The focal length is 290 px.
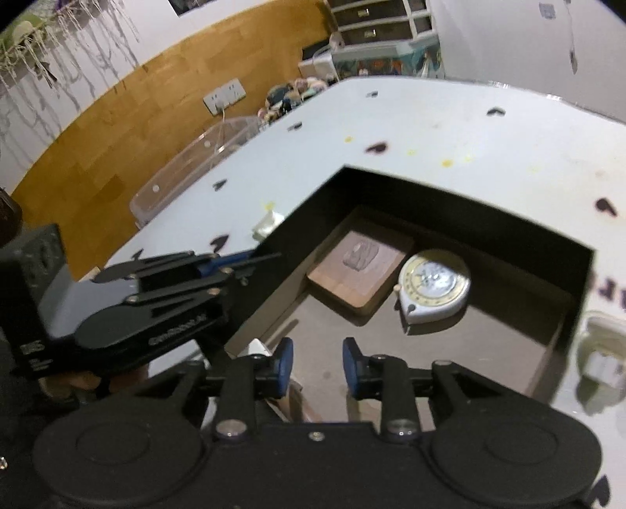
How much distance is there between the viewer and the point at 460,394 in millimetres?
68

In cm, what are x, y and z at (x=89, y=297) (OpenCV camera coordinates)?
(-14.6, 1.6, 14.1)

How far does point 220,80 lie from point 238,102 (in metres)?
0.126

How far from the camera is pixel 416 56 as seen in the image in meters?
0.788

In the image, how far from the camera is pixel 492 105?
0.335m

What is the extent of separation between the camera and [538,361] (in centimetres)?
14.3

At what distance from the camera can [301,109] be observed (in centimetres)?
56.6

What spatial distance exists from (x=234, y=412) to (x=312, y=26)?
151.1 centimetres

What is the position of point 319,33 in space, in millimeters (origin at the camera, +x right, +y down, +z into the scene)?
(0, -1136, 1048)

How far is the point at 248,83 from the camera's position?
3.259 feet

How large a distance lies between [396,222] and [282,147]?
1.036ft

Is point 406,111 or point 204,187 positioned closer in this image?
point 406,111

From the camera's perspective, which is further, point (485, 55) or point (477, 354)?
point (485, 55)

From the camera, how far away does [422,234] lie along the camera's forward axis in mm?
217

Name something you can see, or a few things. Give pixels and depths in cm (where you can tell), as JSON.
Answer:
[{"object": "black open box", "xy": [461, 201], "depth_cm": 16.6}, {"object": "round white tape measure", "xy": [432, 284], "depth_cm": 19.0}, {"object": "brown wooden block", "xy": [358, 270], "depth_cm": 22.3}, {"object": "clear bin", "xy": [196, 161]}]

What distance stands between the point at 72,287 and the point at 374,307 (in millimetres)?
227

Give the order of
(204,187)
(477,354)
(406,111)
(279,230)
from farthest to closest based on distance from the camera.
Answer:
1. (204,187)
2. (406,111)
3. (279,230)
4. (477,354)

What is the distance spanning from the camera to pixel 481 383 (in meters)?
0.073
